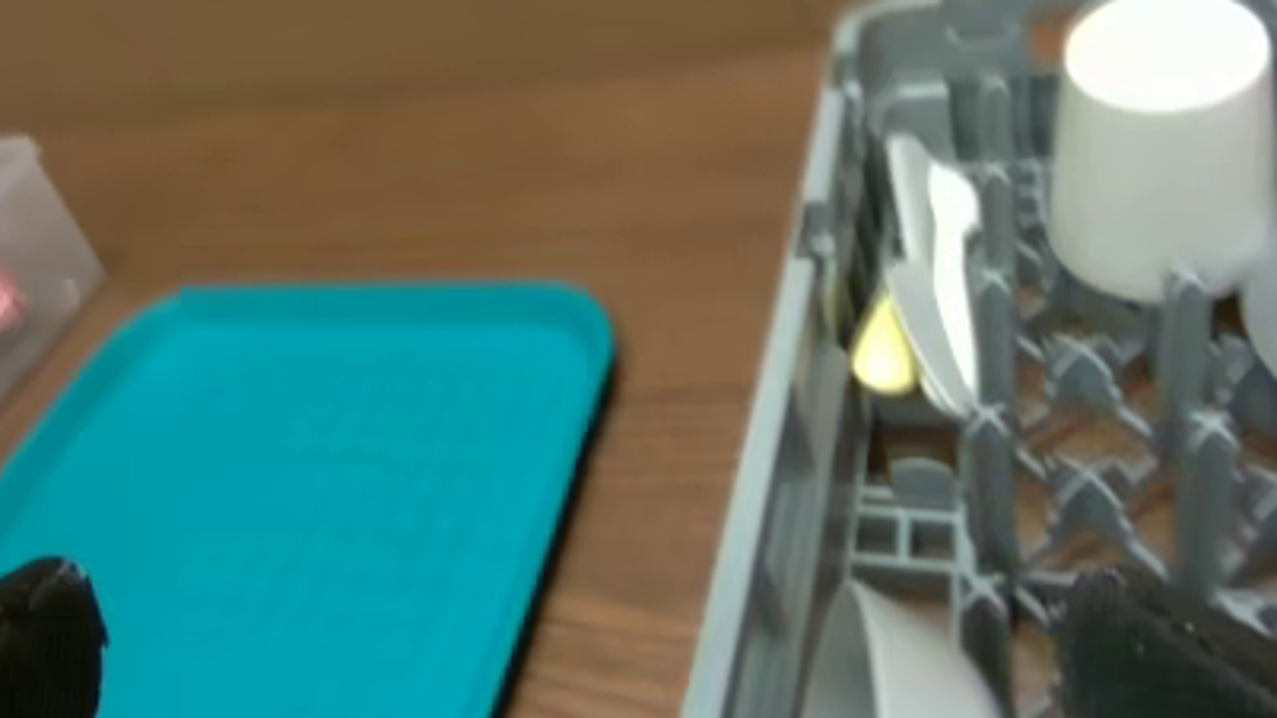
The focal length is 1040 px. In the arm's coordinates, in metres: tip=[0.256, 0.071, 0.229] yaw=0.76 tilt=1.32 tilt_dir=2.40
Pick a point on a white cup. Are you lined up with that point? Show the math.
White cup: pixel (1164, 115)
Going straight down, the gripper lands: below the image
Error right in the image ≈ 0.145 m
Error up in the image ≈ 0.207 m
Image right, in the arm's axes = (cos(yaw), sin(yaw)) = (cos(0.76), sin(0.76)) = (0.725, 0.689)
Image up, in the arm's axes = (-sin(yaw), cos(yaw)) = (-0.689, 0.725)
Move = error right · image right + error up · image up = 0.145 · (0.725, 0.689) + 0.207 · (-0.689, 0.725) = (-0.037, 0.250) m
Target = tip + move = (0.256, 0.071) + (-0.037, 0.250) = (0.219, 0.321) m
Distance to move = √((-0.037)² + 0.250²) = 0.253 m
Lined up (within 0.02 m)? 0.253 ≥ 0.02, so no
